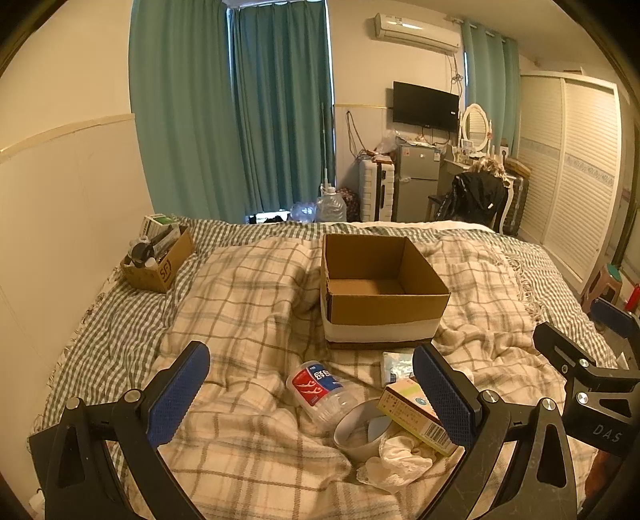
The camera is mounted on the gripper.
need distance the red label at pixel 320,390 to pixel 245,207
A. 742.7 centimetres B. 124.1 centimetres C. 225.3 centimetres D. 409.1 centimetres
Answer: C.
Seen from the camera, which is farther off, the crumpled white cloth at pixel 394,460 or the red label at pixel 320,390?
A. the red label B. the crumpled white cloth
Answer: A.
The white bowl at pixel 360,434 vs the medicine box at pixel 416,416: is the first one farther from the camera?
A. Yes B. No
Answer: A.
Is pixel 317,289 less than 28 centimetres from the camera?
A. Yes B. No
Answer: B.
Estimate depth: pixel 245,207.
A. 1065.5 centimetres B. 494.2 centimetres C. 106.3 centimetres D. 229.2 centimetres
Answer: D.
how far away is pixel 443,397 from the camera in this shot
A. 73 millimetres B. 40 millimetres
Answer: A.
